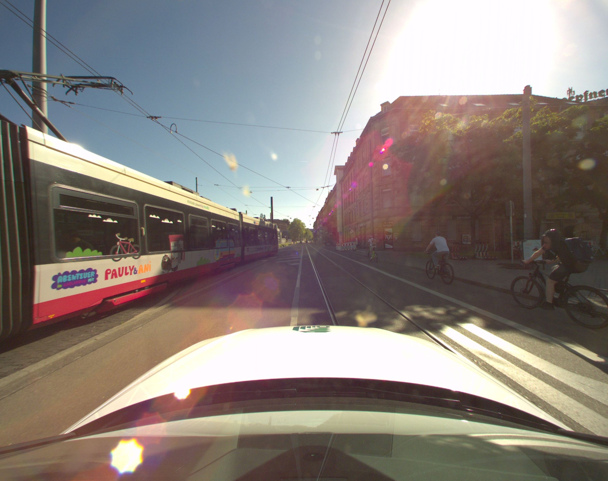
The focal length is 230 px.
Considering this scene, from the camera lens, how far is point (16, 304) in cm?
321

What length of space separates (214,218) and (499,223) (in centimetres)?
2981

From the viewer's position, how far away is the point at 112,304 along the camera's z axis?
4.75m

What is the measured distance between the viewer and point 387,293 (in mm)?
6498

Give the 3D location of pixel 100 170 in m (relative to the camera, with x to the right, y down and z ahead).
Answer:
(-4.11, -1.35, 4.51)

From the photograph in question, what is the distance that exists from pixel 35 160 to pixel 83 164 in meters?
0.68

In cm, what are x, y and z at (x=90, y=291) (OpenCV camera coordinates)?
(-401, 96, 420)

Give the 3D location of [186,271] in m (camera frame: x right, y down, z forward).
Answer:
(-4.02, 1.04, 7.51)

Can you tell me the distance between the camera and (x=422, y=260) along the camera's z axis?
49.2ft

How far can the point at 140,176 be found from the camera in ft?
18.4

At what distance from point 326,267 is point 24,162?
36.2ft

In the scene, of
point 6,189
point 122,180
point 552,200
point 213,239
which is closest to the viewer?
point 6,189

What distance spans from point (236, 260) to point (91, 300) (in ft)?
28.0

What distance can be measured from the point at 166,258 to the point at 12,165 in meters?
3.59

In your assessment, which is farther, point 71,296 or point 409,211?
point 409,211

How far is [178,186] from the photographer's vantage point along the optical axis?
26.8 feet

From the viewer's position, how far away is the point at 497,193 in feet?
56.6

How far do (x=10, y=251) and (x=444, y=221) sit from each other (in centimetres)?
2919

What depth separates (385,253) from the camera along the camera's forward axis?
2279cm

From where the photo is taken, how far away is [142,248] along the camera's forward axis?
18.3ft

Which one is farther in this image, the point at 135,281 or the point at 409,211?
the point at 409,211

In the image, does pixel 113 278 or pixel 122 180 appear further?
pixel 122 180

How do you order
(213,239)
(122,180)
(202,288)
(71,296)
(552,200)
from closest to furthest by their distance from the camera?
(71,296), (122,180), (202,288), (213,239), (552,200)
